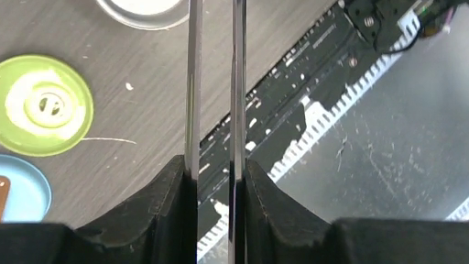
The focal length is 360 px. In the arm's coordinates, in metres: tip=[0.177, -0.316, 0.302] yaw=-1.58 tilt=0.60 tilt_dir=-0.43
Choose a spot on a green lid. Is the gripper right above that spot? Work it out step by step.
Green lid: at (35, 102)
Where the gripper would land: (148, 56)
Error right in the picture: about -0.124 m
Error up in the picture: about -0.043 m
Picture right, in the arm's axes = (cos(yaw), sin(yaw)) = (cos(-1.58), sin(-1.58)) = (-0.009, -1.000)
Picture up, in the arm's axes = (-sin(yaw), cos(yaw)) = (1.000, -0.009)
Move = error right * picture right + error up * picture up = -0.124 * (-0.009, -1.000) + (-0.043) * (1.000, -0.009) = (-0.042, 0.124) m
Goal = tip + move = (0.177, -0.316) + (-0.042, 0.124) = (0.135, -0.192) m
Distance to move = sqrt((-0.042)^2 + 0.124^2) = 0.131 m
Lined up (within 0.02 m)? 0.131 >= 0.02, so no
